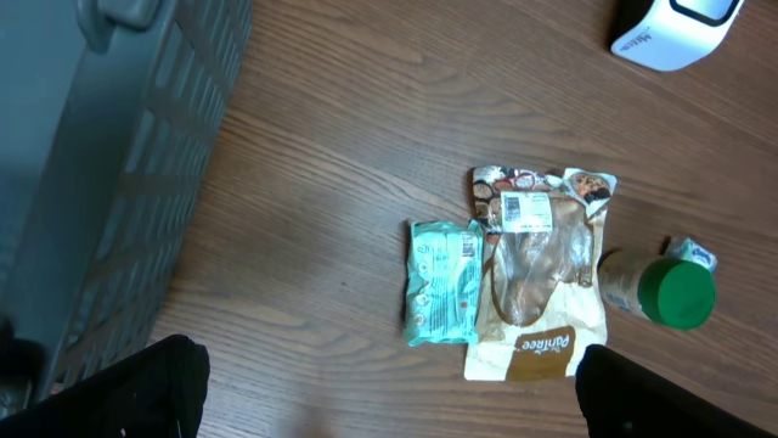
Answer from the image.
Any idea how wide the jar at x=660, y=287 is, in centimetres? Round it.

6 cm.

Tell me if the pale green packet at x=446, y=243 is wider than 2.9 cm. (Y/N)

Y.

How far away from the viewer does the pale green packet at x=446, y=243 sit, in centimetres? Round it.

38 cm.

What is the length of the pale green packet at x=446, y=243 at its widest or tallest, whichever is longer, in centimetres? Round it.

12 cm.

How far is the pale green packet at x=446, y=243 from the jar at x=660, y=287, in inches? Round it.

8 in.

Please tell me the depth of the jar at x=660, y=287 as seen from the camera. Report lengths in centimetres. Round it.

36 cm.

